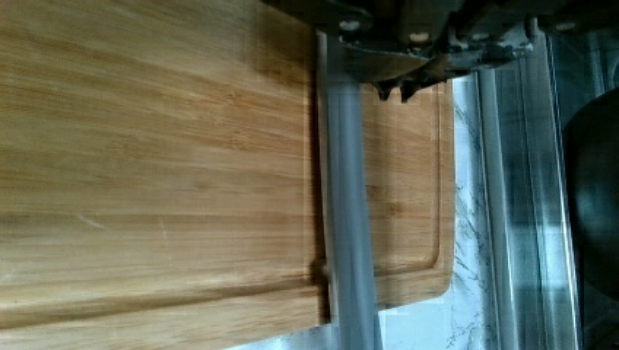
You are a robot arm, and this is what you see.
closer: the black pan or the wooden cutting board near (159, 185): The wooden cutting board.
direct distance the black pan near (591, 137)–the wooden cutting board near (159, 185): 28.2 centimeters.
